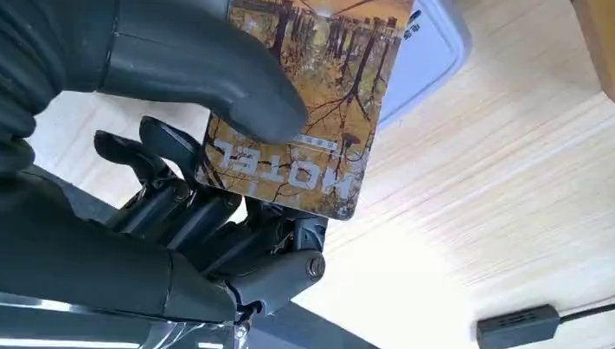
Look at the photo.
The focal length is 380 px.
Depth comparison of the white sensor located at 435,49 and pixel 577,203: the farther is pixel 577,203.
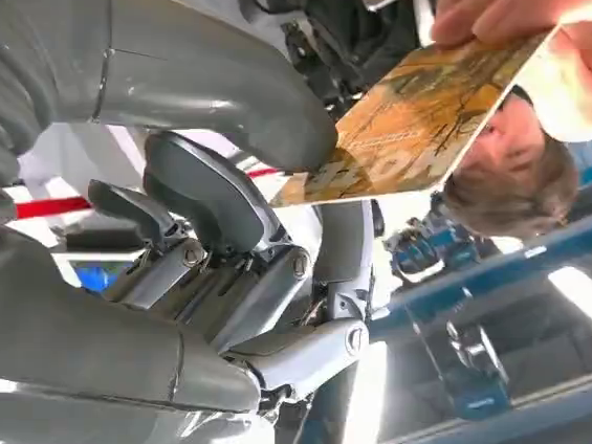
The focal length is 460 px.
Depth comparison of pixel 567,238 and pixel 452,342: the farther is pixel 567,238.
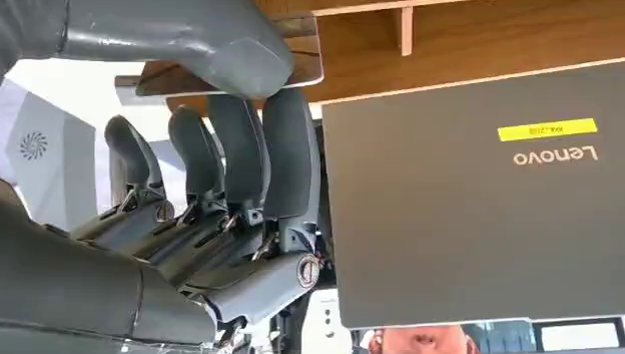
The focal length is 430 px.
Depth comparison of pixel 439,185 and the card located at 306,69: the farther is pixel 439,185.
